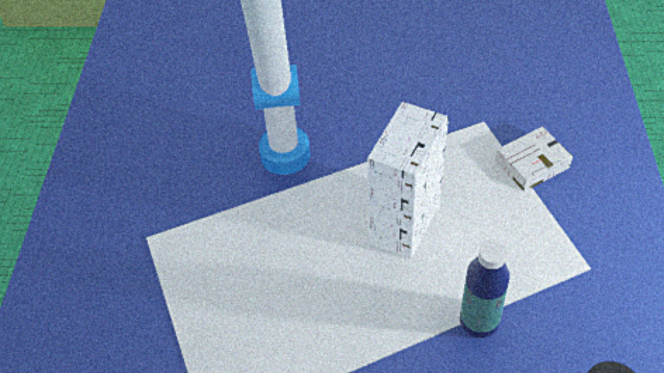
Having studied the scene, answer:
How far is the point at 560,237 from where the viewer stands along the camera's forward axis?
1.057 m

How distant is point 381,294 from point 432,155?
7.71 inches

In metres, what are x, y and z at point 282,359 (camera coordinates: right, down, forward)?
(-0.059, 0.207, 0.971)

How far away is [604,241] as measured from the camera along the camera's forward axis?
3.452ft

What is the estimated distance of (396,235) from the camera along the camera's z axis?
1.023m

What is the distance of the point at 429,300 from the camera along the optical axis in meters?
1.009

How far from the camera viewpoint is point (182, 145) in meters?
1.194

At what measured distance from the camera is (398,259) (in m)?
1.049

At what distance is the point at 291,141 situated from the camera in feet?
3.673

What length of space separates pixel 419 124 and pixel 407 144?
3.6 cm

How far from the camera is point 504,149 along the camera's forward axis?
112.2 centimetres

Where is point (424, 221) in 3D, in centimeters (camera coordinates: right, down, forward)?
(12.2, 4.7, 104.3)

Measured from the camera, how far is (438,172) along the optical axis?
1020 millimetres

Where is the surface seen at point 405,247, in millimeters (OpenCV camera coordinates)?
(97, 79, 1032)

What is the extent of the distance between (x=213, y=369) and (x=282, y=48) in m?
0.389
